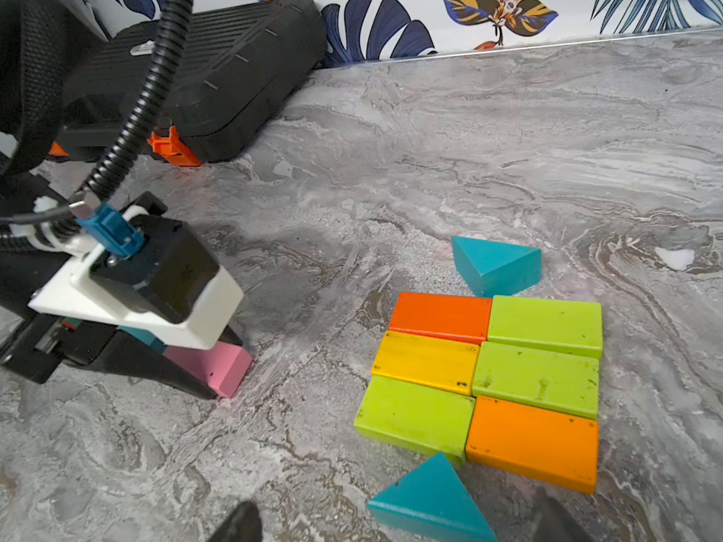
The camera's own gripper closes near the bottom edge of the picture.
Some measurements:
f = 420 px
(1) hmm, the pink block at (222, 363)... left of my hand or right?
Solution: left
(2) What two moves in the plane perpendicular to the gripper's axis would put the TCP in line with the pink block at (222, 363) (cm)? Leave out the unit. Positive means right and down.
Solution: [-11.8, 7.6]
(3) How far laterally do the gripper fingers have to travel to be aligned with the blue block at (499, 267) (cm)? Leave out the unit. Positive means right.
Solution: 5.8
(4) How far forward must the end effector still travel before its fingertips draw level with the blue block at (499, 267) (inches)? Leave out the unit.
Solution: 6.7
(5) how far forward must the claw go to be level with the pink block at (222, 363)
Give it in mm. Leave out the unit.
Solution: 159
